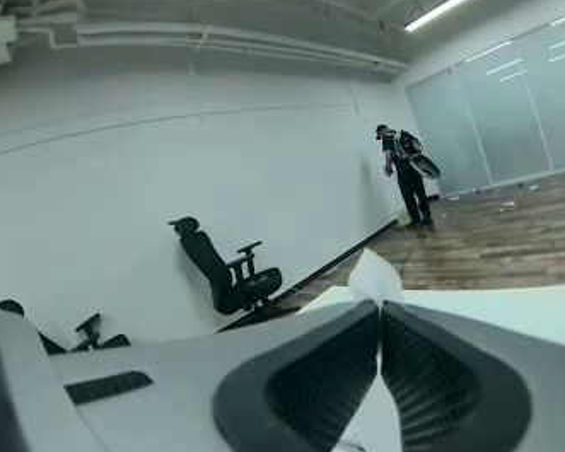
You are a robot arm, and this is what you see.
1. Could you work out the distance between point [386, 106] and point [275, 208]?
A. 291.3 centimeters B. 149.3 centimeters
A.
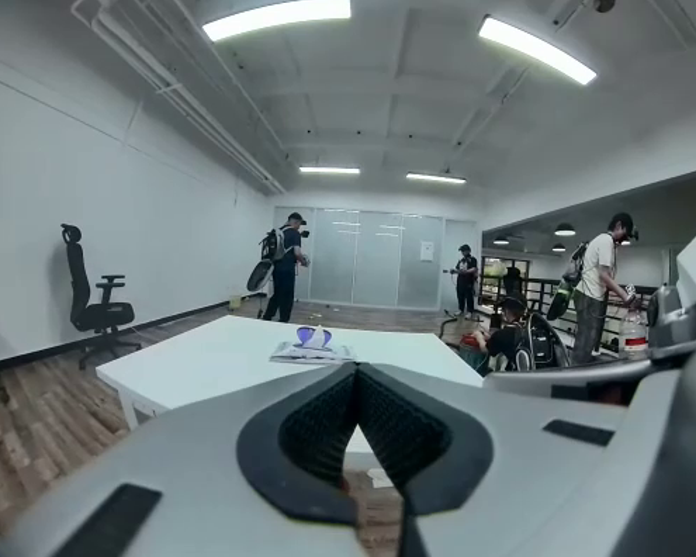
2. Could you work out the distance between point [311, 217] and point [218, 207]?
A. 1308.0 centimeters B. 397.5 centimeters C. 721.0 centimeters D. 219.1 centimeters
D.
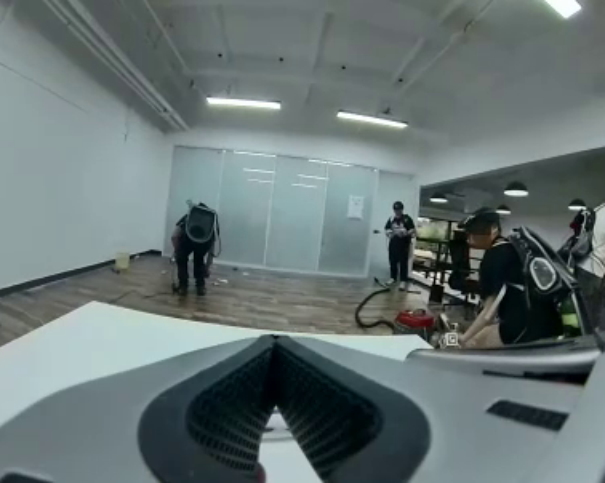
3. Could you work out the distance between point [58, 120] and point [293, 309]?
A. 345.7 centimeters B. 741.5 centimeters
A.
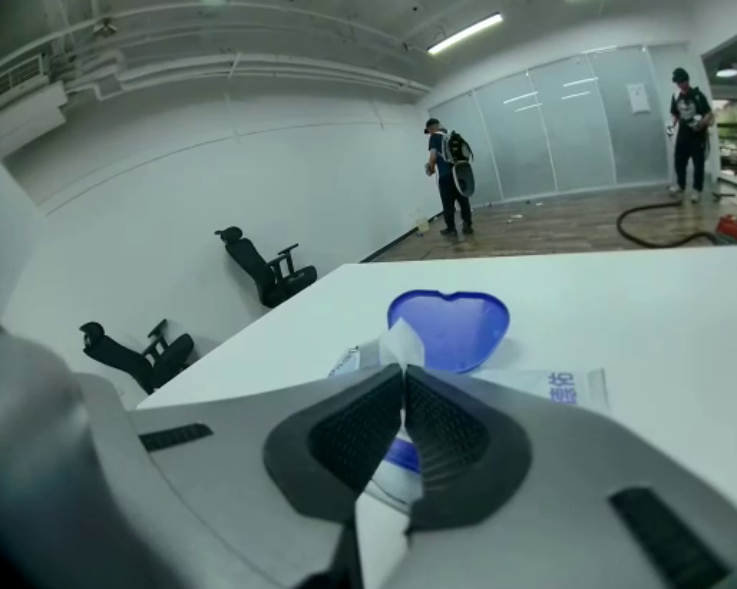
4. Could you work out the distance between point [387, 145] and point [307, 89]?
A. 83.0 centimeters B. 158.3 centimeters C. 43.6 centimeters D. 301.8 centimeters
B.
